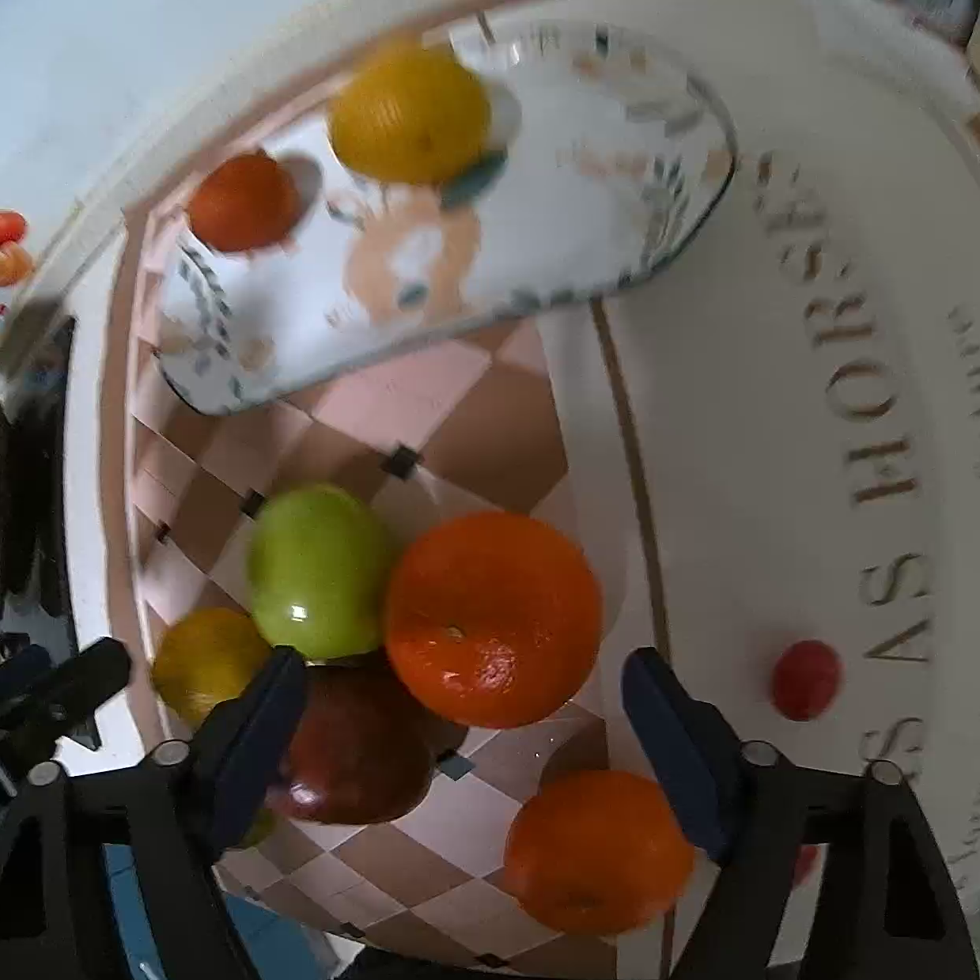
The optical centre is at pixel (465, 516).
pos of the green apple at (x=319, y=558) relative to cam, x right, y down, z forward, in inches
-1.7, 0.4, 5.7
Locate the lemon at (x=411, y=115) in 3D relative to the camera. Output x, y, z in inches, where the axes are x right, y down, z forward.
-0.7, -5.4, 4.8
